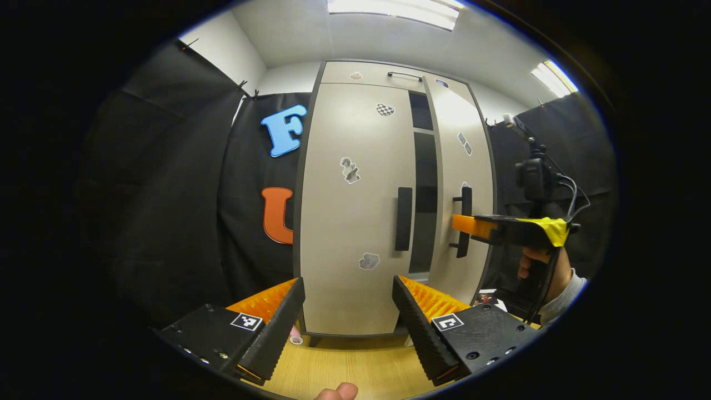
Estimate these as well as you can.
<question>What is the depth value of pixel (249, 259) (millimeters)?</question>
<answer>about 683mm</answer>
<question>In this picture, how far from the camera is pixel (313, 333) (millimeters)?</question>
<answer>about 333mm</answer>
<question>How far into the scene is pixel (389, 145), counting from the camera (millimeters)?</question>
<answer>about 366mm</answer>
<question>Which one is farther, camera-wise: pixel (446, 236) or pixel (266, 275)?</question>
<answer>pixel (266, 275)</answer>
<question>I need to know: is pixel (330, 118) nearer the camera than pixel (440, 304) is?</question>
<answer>no</answer>
